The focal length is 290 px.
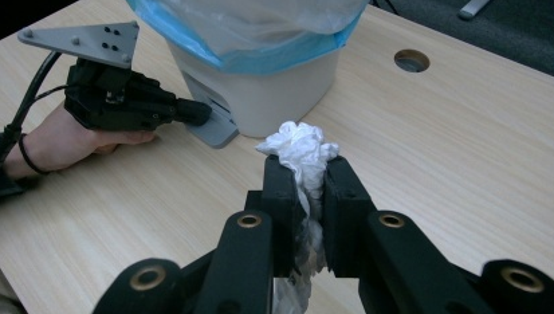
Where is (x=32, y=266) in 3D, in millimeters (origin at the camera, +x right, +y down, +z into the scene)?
(-242, 109, 289)

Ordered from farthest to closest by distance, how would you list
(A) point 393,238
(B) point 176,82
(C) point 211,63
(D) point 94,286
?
(B) point 176,82 → (D) point 94,286 → (C) point 211,63 → (A) point 393,238

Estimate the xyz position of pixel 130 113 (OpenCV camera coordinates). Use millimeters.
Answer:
(-143, -43, 285)

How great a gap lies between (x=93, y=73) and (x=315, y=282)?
272 millimetres

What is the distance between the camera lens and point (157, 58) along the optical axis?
1.445ft

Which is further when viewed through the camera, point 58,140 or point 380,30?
point 380,30

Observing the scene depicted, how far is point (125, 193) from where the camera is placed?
0.33m

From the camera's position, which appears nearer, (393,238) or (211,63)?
(393,238)

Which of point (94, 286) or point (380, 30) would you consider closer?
point (94, 286)

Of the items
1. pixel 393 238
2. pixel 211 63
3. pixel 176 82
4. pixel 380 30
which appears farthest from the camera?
pixel 380 30

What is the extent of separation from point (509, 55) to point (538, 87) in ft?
3.87

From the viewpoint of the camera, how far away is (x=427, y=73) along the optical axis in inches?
15.90

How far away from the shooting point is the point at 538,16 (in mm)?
1402

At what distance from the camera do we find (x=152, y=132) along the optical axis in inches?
13.14

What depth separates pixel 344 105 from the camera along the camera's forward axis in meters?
0.38

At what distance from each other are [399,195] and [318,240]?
25.0 cm

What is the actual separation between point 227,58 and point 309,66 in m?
0.10

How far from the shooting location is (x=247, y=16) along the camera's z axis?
20.6 centimetres

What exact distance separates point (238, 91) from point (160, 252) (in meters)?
0.18

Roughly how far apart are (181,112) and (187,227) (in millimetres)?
127

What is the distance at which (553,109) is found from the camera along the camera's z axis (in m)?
0.36

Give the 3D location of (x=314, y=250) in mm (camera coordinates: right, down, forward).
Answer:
(12, 30, 92)

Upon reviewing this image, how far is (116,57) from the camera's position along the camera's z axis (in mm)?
241
